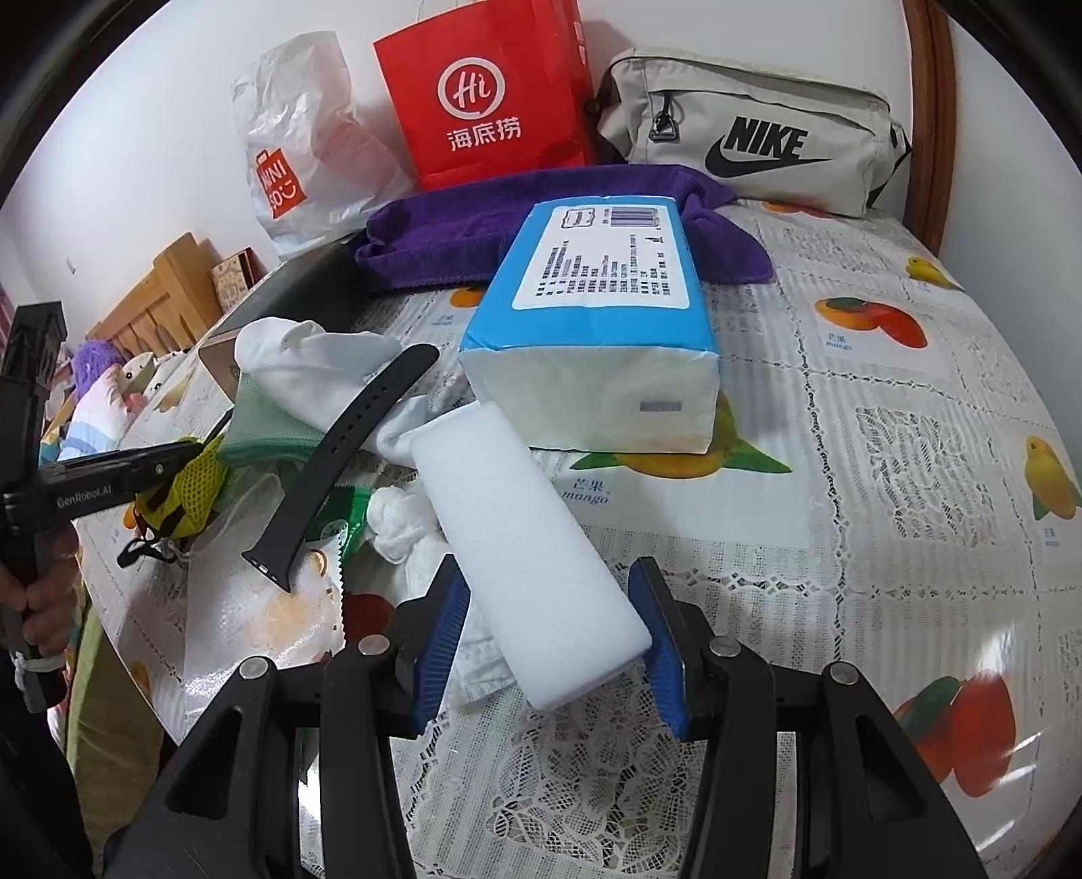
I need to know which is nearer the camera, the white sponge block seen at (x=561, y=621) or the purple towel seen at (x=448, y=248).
The white sponge block.
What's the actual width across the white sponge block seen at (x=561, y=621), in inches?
Approximately 1.2 inches.
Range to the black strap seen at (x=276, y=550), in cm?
Approximately 13.5 centimeters.
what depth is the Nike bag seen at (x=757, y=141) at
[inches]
Approximately 11.6 inches.
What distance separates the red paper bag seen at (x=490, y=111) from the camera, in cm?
Approximately 35.2 centimeters.
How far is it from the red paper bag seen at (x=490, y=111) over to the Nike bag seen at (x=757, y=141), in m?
Approximately 0.297 meters.
